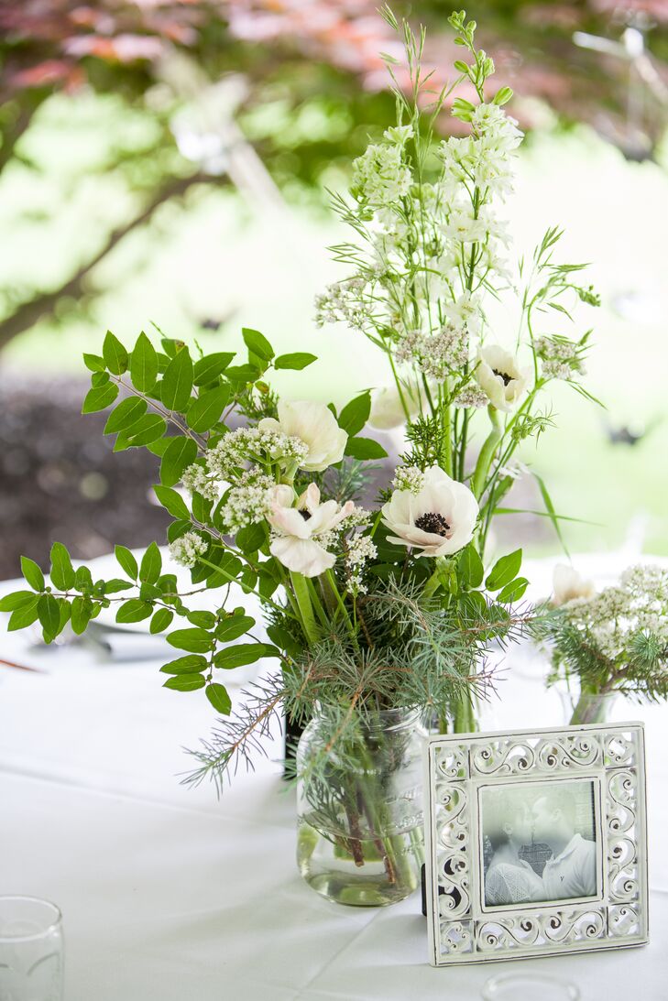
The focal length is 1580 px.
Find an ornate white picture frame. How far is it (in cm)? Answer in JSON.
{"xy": [539, 795], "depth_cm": 111.9}
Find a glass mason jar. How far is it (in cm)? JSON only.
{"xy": [363, 809], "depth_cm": 115.1}
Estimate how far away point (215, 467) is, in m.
1.086
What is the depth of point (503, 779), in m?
1.113
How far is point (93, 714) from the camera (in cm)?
156.4
